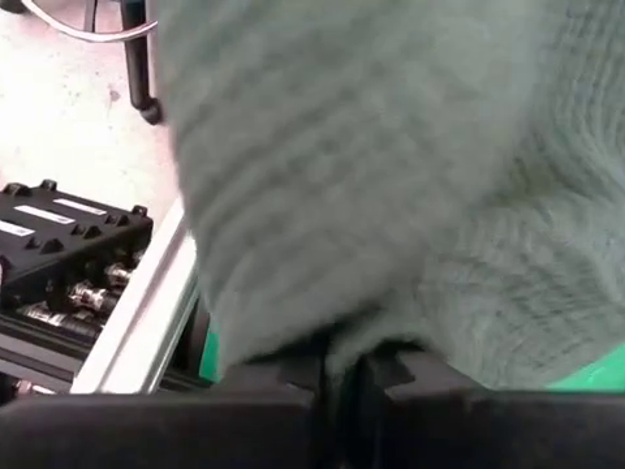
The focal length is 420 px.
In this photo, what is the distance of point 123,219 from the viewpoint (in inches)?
14.14

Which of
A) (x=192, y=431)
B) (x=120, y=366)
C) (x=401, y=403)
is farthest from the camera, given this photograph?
(x=120, y=366)

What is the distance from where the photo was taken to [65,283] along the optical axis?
10.56 inches

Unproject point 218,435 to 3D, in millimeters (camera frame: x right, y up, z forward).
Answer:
(-8, -17, 34)

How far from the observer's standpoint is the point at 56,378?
0.647 feet

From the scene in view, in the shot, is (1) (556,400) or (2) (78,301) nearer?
(1) (556,400)

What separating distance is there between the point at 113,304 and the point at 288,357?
0.254 metres

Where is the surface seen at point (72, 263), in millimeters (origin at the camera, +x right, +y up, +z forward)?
(-162, -20, 273)

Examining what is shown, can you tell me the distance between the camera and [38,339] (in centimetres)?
20.3

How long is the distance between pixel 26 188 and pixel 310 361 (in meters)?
0.389

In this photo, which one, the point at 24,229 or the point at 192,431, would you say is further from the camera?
the point at 24,229

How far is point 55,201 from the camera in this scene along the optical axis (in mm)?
358

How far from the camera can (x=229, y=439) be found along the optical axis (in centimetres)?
3.4

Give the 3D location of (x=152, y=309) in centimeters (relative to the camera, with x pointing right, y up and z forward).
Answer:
(-6.6, -3.1, 16.9)

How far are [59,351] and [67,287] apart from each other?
3.39 inches

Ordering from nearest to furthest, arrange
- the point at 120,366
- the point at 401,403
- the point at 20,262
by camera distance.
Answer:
1. the point at 401,403
2. the point at 120,366
3. the point at 20,262

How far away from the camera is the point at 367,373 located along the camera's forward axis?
70mm

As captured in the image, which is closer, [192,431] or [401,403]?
[192,431]

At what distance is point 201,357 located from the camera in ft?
0.681

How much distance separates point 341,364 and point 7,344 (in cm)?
20.1

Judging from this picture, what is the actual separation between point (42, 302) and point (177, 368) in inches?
4.18

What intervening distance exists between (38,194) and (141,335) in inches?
10.85

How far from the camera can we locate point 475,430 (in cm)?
4.1
